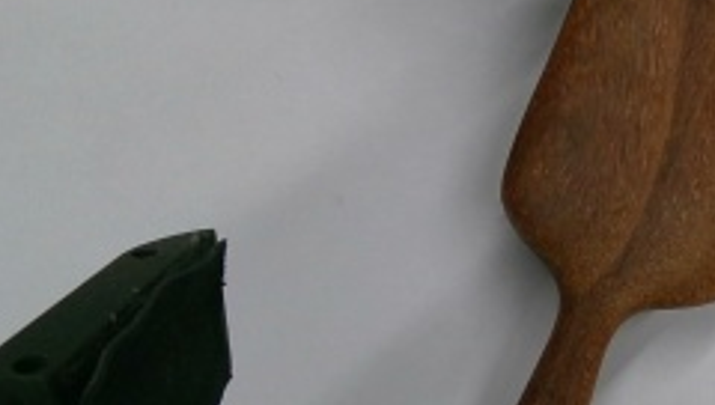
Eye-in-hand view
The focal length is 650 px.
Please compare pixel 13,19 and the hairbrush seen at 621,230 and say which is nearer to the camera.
the hairbrush seen at 621,230
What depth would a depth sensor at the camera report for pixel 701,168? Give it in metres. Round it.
about 0.18 m
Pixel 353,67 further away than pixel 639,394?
yes
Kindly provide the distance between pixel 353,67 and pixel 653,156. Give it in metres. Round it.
about 0.12 m
